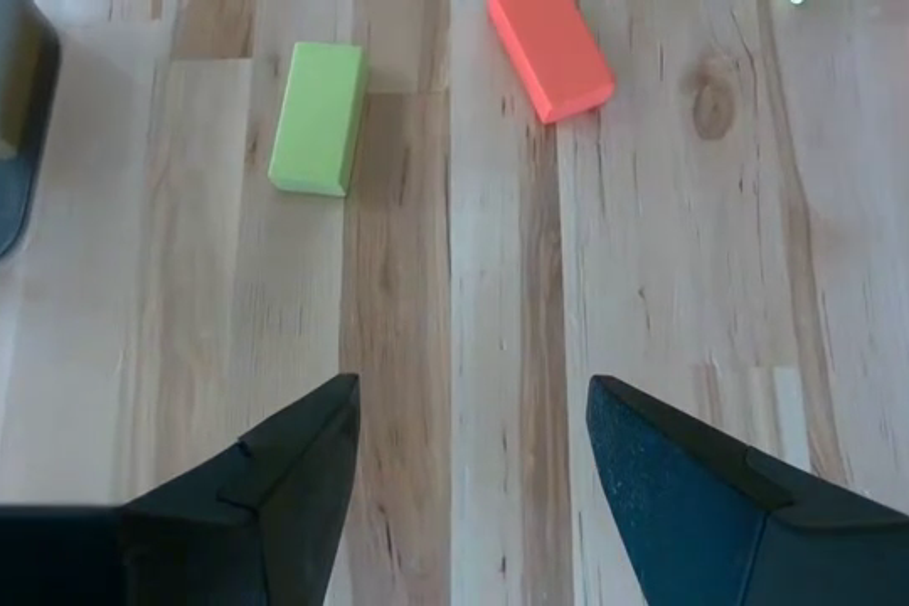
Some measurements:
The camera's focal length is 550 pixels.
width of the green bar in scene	3.1 cm
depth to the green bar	21.5 cm
